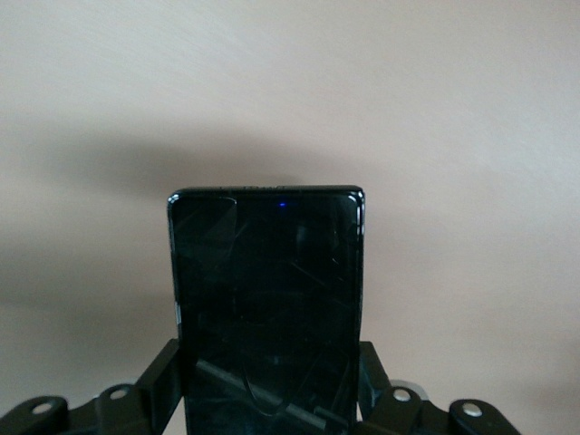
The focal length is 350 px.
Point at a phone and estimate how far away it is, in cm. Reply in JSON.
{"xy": [266, 258], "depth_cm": 13.3}
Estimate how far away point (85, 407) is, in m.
0.109
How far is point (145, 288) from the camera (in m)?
0.208
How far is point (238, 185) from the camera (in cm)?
20.1
